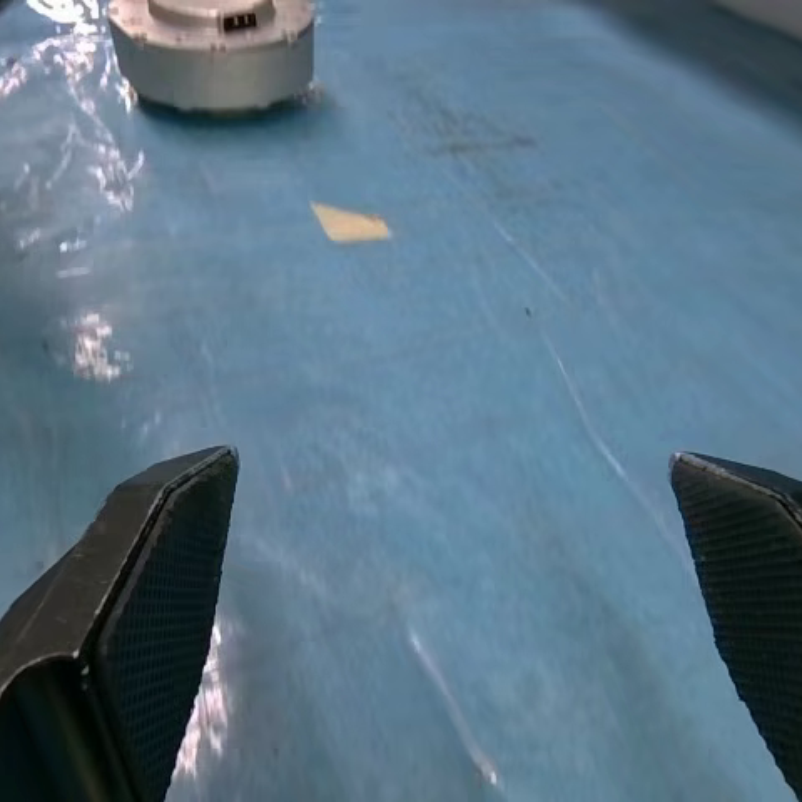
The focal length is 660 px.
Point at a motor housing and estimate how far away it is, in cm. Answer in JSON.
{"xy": [216, 55], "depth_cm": 27.8}
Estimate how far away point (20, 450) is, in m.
0.170
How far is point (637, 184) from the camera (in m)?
0.305
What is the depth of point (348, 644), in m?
0.143
